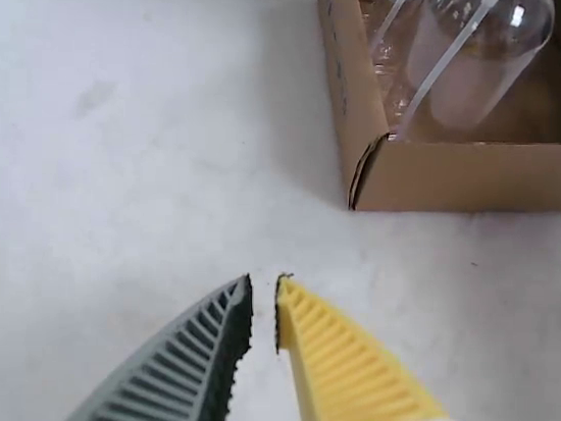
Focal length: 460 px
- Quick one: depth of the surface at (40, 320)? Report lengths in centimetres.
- The surface at (40, 320) is at a depth of 17.9 cm.
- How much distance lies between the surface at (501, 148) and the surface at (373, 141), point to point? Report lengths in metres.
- Going straight from the surface at (501, 148) to the surface at (373, 141) covers 0.048 m.
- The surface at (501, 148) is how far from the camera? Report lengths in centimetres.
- The depth of the surface at (501, 148) is 17.3 cm.
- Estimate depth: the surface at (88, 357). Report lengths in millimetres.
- The depth of the surface at (88, 357) is 172 mm.
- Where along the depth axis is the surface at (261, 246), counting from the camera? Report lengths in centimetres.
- The surface at (261, 246) appears at a camera distance of 20.4 cm.
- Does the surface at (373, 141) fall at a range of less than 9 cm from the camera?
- No
